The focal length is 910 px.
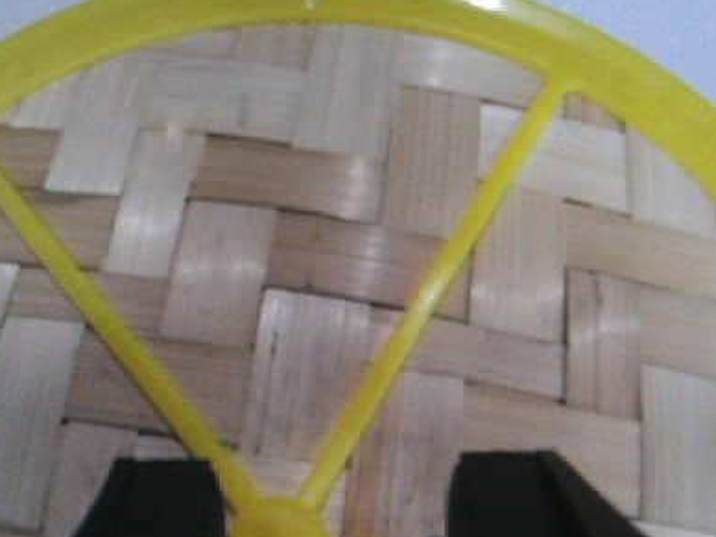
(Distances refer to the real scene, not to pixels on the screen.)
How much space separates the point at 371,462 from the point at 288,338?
2.4 centimetres

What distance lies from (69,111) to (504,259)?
0.275ft

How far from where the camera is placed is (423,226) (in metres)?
0.158

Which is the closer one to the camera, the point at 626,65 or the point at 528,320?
the point at 528,320

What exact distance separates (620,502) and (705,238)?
2.06 inches

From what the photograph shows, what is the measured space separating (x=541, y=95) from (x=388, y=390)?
2.58 inches

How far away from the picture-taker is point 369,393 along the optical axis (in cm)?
14.6

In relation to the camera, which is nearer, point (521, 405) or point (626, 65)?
point (521, 405)

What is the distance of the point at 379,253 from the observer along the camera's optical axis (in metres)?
0.154

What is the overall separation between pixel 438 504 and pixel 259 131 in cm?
7.2

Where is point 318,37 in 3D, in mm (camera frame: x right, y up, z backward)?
(-8, 44, -173)

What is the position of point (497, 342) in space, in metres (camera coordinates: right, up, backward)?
(0.023, -0.012, -0.152)

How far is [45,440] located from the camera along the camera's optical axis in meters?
0.143

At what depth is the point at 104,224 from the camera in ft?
0.514

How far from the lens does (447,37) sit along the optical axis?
6.88 inches

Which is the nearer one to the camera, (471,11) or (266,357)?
(266,357)

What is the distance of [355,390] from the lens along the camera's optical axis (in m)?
0.146

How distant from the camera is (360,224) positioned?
0.512 feet

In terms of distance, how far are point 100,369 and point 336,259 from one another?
0.140ft

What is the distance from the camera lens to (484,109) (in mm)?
170

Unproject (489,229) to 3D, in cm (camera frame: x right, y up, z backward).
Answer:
(2.3, 0.7, -16.0)
